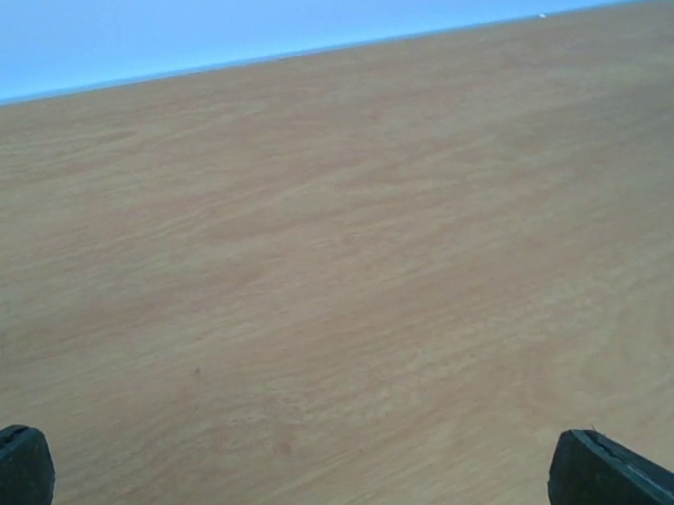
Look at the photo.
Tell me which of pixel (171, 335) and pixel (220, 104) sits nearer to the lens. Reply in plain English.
Of pixel (171, 335) and pixel (220, 104), nearest the camera position is pixel (171, 335).
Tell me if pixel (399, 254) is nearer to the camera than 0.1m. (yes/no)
no
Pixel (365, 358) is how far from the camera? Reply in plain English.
Pixel (365, 358) lies at roughly 0.278m from the camera.
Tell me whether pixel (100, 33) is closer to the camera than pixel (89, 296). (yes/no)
no
